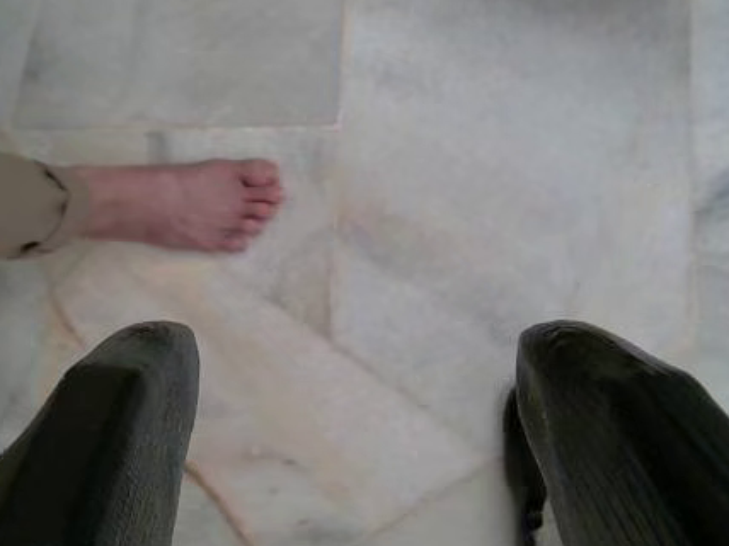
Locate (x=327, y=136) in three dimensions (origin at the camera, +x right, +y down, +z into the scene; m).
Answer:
(-0.039, -0.141, 0.717)

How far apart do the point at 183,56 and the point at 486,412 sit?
0.51 meters

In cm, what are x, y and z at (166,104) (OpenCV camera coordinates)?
(-22.6, -19.2, 77.3)

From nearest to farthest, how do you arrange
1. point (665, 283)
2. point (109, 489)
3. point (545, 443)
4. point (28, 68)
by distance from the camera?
point (109, 489), point (545, 443), point (665, 283), point (28, 68)

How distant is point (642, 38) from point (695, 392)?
0.70 meters

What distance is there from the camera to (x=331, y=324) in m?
0.68

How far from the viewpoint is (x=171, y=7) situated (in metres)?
0.80

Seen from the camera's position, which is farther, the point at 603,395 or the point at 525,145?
the point at 525,145

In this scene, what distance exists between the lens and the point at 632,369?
0.08 m

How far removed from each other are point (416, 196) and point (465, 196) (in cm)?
4.8

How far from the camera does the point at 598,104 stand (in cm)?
68.2

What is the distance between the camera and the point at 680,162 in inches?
26.14

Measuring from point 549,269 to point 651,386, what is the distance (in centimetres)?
60.3

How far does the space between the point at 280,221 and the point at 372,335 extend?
15.1 cm

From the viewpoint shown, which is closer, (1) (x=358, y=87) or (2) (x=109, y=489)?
(2) (x=109, y=489)

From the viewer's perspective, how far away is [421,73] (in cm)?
71.5

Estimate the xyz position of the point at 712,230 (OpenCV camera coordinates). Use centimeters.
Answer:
(31.4, -3.8, 65.1)

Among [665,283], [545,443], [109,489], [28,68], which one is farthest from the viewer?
[28,68]

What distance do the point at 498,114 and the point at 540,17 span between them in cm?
10.8

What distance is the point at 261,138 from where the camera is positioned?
28.83 inches

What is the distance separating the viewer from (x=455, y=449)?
64.8 centimetres

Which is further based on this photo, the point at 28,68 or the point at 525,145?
the point at 28,68

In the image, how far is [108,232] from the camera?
0.68m
